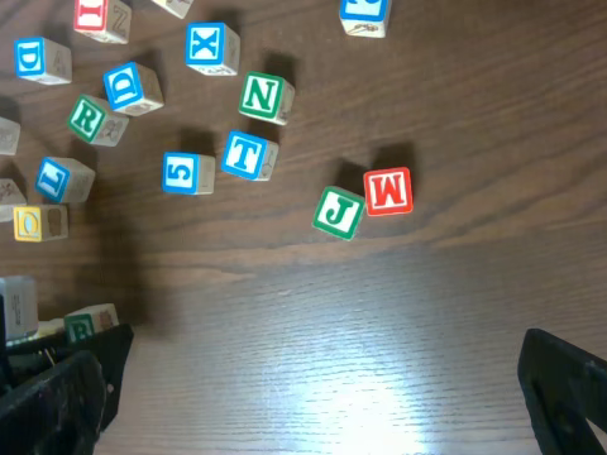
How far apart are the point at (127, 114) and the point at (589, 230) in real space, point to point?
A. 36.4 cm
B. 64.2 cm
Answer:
A
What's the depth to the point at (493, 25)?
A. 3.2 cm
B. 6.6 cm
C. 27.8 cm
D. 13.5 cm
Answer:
C
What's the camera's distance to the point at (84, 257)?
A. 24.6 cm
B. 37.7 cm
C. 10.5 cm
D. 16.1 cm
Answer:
B
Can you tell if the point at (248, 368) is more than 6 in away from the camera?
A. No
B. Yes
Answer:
B
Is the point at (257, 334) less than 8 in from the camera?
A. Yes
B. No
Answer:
B
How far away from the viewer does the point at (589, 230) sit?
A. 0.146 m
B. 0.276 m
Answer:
B
